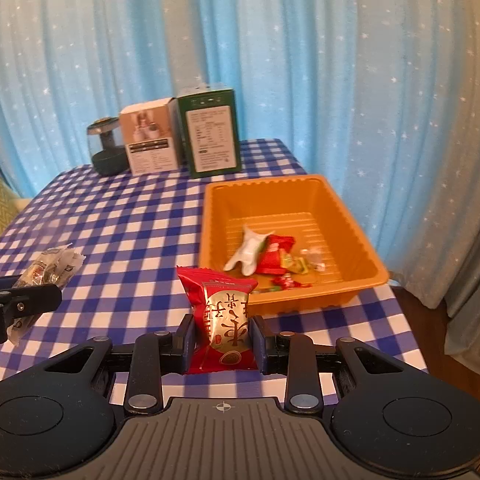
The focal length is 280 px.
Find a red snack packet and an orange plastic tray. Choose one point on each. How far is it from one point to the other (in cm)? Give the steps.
Red snack packet: pixel (218, 297), depth ≈ 13.0 cm
Orange plastic tray: pixel (302, 207), depth ≈ 48.4 cm
Difference across the image ≈ 18.2 cm
Depth difference = 48.4 - 13.0 = 35.4 cm
Total distance = √(difference across the image² + depth difference²) = √(18.2² + 35.4²) = 39.8 cm
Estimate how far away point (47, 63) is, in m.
0.768
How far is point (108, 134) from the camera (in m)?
0.696
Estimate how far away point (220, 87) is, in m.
0.564
